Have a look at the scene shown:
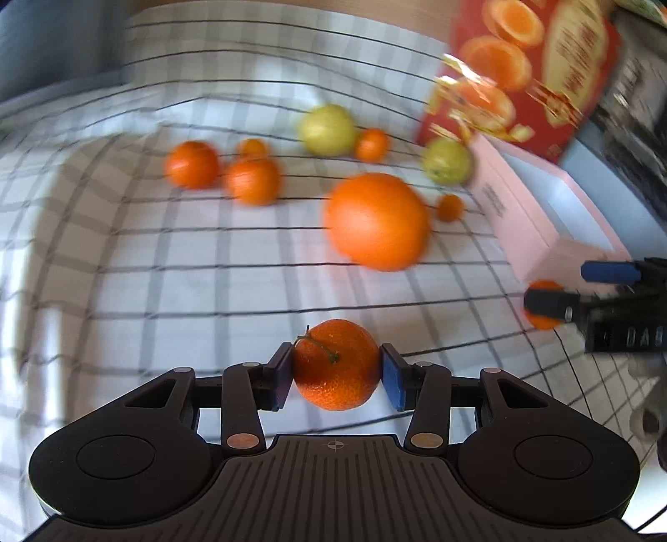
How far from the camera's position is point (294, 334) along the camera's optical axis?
18.9 centimetres

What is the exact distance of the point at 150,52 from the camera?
24.6 cm

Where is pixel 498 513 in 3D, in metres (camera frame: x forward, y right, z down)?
(0.037, 0.029, 0.042)

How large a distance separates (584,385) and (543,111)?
0.36 metres

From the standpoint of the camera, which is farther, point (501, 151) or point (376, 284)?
point (501, 151)

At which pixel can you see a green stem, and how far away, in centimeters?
[322, 344], 12.8 centimeters

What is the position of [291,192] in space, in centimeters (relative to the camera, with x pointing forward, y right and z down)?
(27.9, -3.9, -7.6)

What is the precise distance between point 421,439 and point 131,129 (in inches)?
15.01

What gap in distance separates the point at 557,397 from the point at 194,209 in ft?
1.12

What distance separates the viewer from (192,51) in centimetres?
26.5

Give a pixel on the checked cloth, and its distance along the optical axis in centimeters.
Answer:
(167, 267), 19.8 centimeters

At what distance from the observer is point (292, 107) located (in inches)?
12.68

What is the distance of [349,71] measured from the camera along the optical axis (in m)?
0.36

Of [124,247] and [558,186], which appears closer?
[124,247]

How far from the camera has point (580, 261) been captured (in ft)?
0.84

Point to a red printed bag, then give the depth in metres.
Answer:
(530, 71), 0.284 metres

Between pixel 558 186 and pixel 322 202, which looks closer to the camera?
pixel 322 202

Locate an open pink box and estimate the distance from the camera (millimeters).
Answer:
[538, 217], 248 millimeters

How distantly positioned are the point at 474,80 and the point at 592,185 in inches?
10.42

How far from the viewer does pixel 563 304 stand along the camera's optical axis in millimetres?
172

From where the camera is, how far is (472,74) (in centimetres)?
31.7
